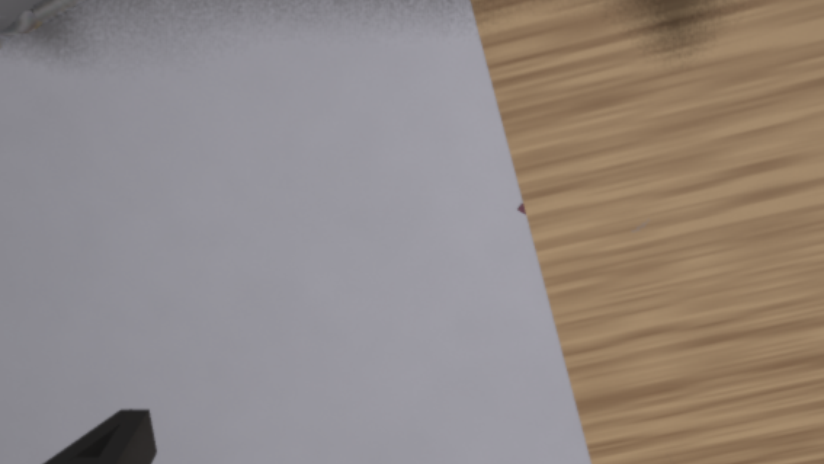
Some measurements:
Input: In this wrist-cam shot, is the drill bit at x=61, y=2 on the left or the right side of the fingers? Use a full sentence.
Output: The drill bit at x=61, y=2 lies to the gripper's left.
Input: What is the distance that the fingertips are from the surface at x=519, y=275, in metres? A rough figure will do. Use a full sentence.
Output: The Euclidean distance from the gripper fingertips to the surface at x=519, y=275 is 0.09 m.
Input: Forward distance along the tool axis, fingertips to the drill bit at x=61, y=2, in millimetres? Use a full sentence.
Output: Moving straight along its axis, the tool tip reaches the level of the drill bit at x=61, y=2 after 76 mm.
